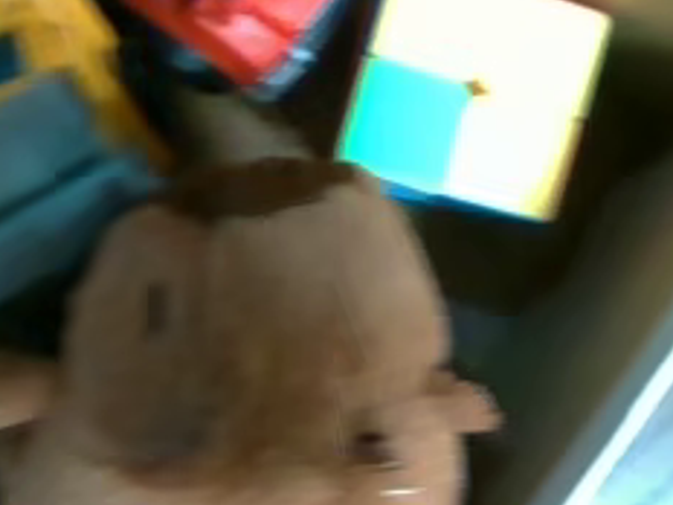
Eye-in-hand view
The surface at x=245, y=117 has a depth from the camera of 9.5 inches.
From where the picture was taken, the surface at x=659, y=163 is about 9.5 inches away.
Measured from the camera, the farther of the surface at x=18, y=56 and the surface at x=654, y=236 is the surface at x=654, y=236.
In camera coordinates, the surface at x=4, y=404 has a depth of 7.1 inches.
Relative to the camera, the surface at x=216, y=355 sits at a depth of 6.4 inches.
